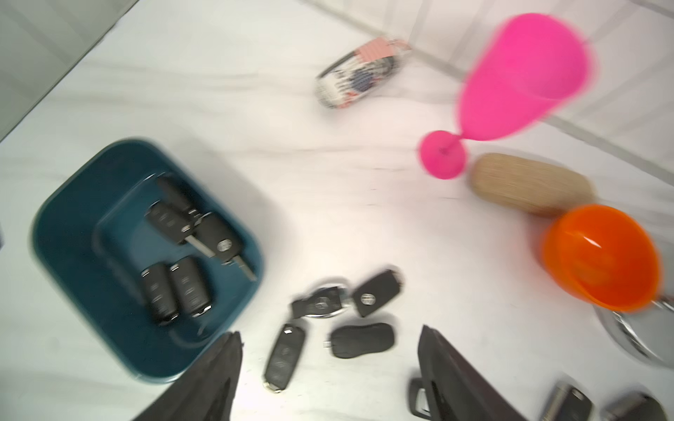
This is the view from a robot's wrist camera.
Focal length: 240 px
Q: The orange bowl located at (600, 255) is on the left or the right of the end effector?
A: Right
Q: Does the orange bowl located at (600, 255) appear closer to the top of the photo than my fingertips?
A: Yes
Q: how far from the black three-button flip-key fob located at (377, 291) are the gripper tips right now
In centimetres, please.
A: ~21.5 cm
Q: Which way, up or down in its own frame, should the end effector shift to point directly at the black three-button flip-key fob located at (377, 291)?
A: Down
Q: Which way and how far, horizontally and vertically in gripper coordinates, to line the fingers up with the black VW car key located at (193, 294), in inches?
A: 6.4 in to the left, 4.8 in down
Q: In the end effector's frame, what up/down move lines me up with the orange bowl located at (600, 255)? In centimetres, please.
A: 9.8 cm down
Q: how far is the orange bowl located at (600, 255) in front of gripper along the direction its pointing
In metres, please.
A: ~0.192 m
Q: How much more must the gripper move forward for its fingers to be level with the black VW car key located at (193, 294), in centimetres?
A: ~14.7 cm
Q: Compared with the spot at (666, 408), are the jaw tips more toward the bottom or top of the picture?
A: Top
